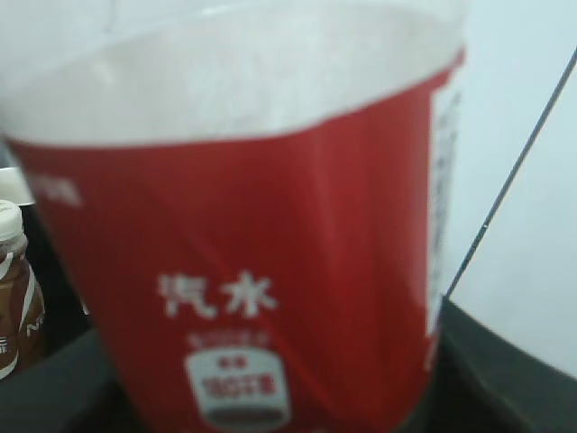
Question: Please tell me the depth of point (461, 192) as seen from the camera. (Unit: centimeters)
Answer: 36.7

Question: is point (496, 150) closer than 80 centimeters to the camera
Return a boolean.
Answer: true

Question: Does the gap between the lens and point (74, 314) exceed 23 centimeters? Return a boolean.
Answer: true

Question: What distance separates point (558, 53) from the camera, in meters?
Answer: 0.305

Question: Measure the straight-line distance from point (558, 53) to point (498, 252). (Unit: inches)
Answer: 6.1

